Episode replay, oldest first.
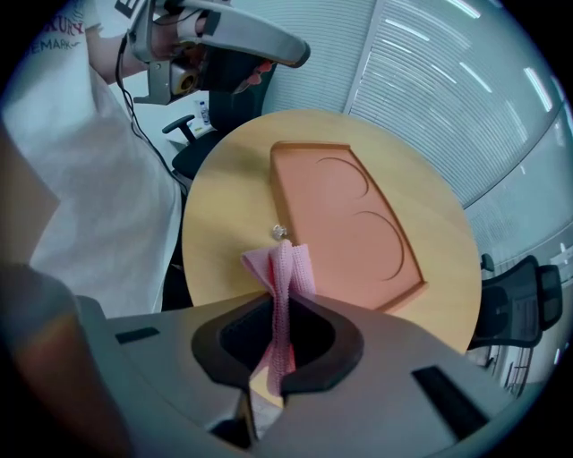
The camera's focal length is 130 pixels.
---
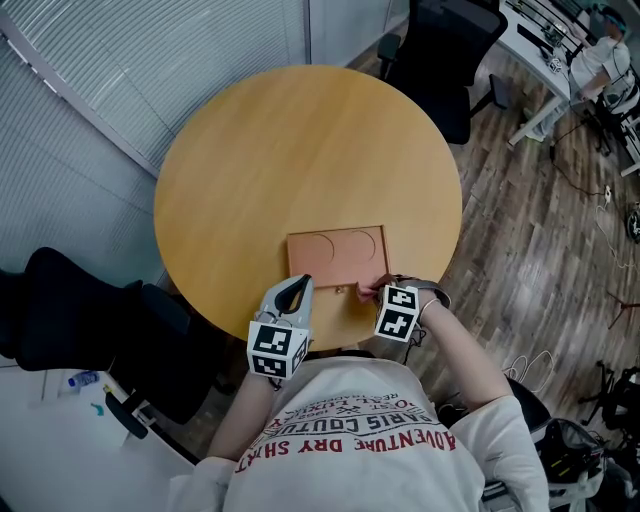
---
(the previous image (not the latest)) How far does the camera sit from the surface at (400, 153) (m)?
0.414 m.

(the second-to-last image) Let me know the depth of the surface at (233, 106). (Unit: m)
0.695 m.

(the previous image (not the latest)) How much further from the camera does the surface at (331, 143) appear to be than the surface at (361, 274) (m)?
0.078 m.

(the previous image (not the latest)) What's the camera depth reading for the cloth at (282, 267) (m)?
0.085 m.

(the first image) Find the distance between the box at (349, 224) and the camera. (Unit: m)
0.151 m.

